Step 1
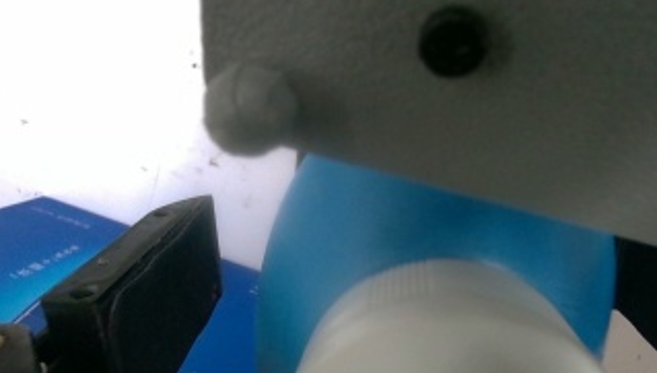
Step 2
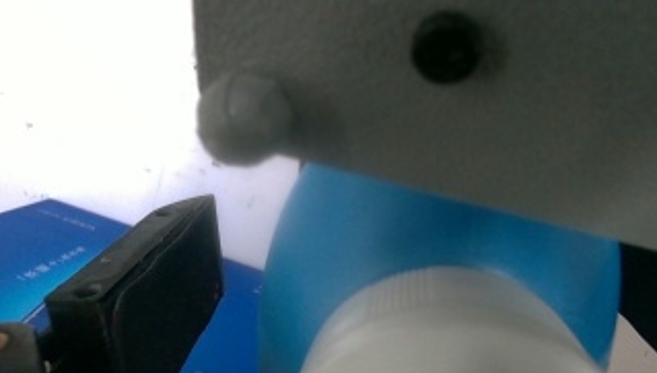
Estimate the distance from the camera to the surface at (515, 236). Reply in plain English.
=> I'd say 0.068 m.
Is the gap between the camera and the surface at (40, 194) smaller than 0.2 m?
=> nope
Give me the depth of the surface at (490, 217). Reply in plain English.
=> Roughly 0.068 m.
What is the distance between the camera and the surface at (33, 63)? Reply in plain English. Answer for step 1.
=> Close to 0.368 m.
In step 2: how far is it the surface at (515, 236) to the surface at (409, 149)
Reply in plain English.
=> Around 0.032 m, point to point.
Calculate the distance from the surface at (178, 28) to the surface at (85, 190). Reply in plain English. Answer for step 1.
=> approx 0.156 m
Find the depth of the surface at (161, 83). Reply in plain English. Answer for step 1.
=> Depth: 0.358 m.
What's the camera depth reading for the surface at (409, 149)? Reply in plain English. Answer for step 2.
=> 0.048 m from the camera.
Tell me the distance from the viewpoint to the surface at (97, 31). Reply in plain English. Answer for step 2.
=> It's about 0.359 m away.
